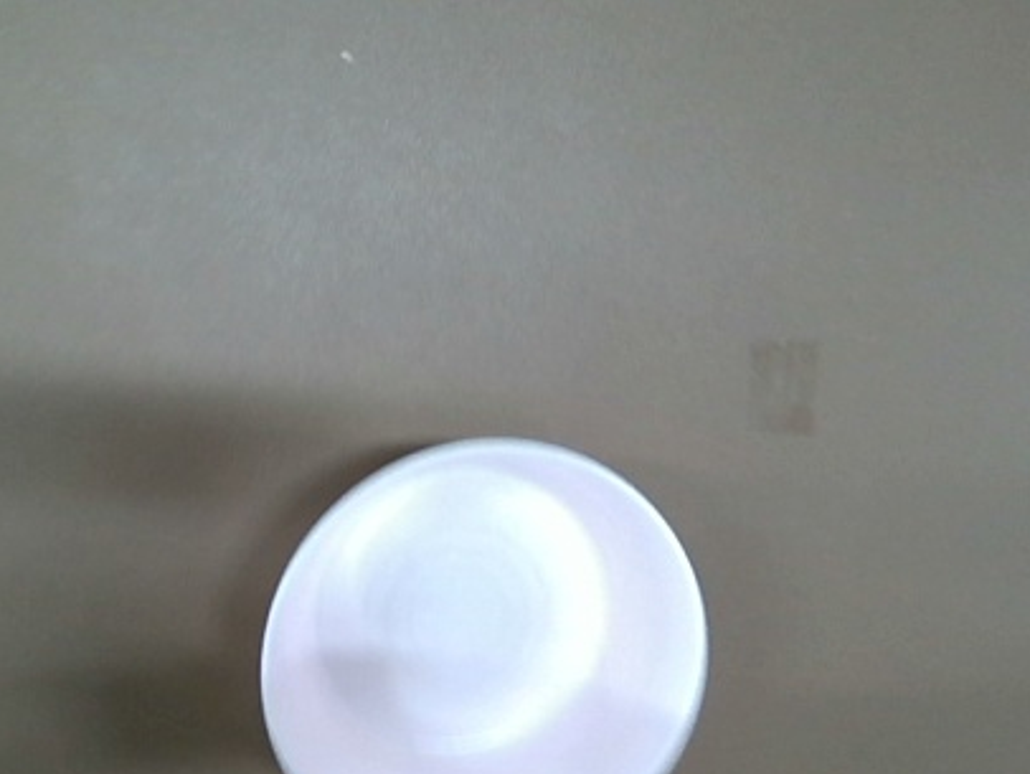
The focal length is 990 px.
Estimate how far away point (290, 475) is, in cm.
27.7
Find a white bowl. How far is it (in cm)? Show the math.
Position in the image: (485, 643)
Endpoints: (262, 659), (704, 659)
Size in the image = 704 − 262 = 442 px
Real size ≈ 12.1 cm
Depth = focal length × real size ÷ size in the image = 990 × 12.1 ÷ 442 = 27.1 cm
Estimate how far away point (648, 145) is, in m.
0.27
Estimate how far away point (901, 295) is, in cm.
28.9
